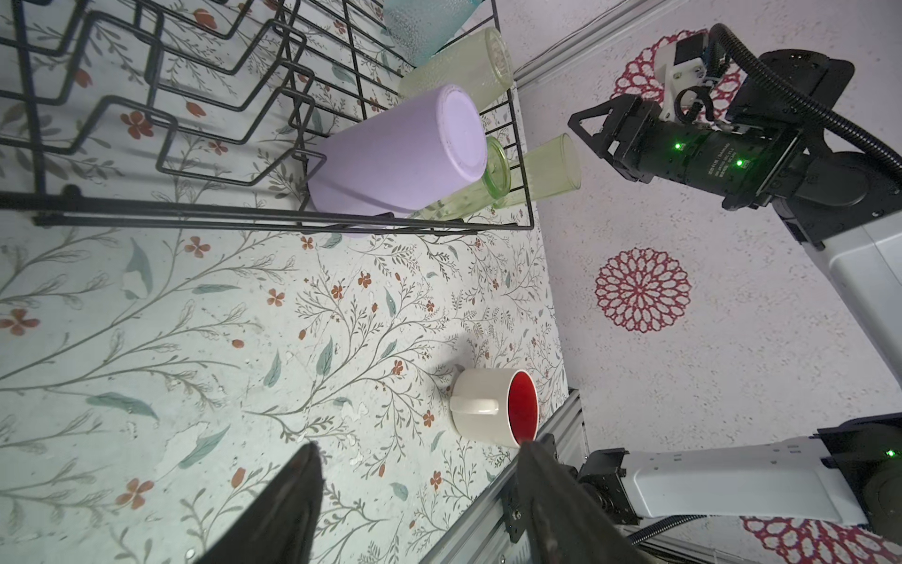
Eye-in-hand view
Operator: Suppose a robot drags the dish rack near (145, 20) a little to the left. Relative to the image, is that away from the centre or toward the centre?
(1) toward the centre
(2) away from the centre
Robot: 2
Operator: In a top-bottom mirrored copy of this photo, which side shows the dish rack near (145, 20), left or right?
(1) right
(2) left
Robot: 2
